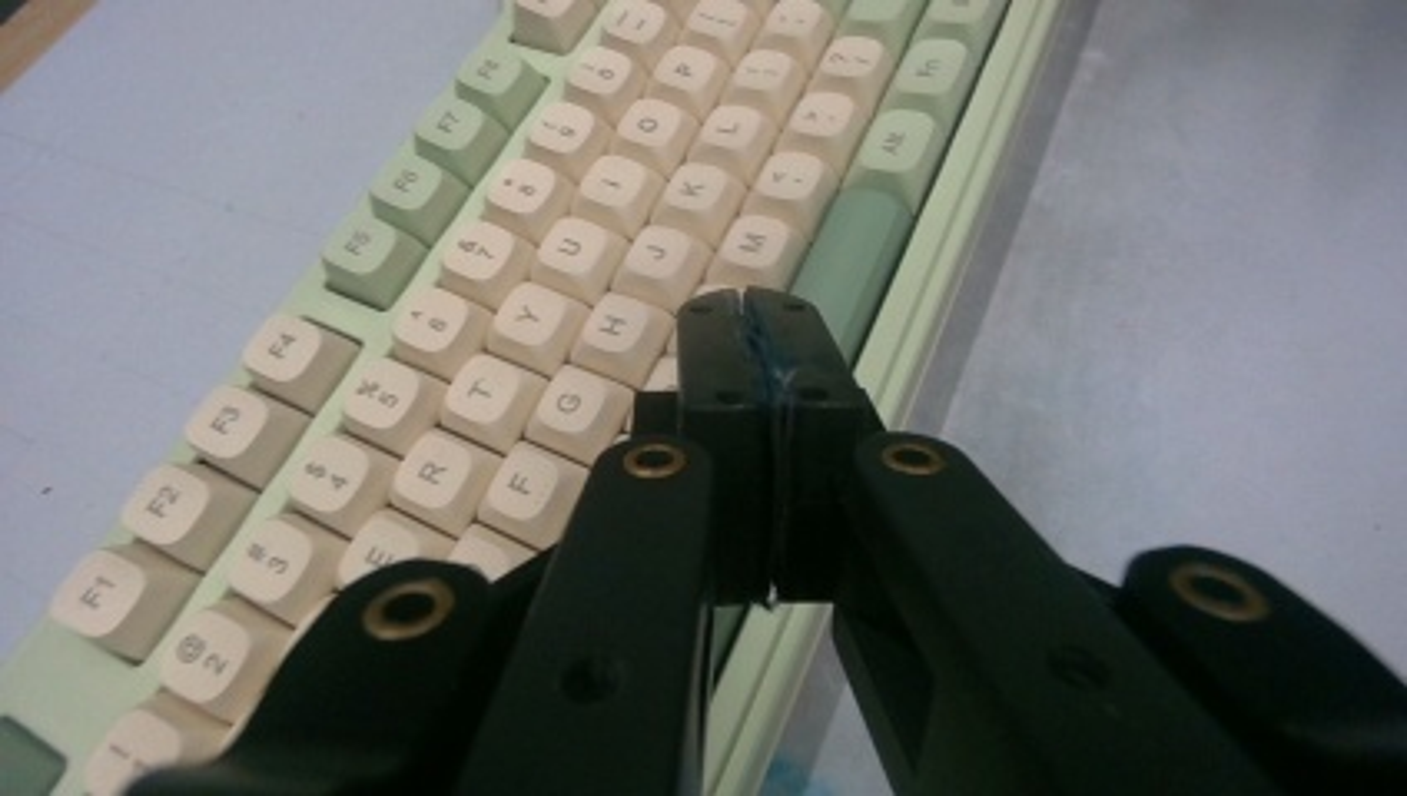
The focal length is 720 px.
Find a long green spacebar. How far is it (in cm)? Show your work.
Location: (857, 247)
Edge pixels: (812, 252), (885, 284)
Apparent span = sqrt((885 - 812)**2 + (284 - 252)**2) = 80 px
Actual span ~ 1.7 cm
Depth = focal length * actual span / apparent span = 720 * 1.7 / 80 = 15.3 cm
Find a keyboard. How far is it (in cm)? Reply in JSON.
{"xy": [671, 150], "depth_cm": 17.0}
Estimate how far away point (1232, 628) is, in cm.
5.8
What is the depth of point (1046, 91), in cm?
19.4
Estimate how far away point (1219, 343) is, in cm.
15.5
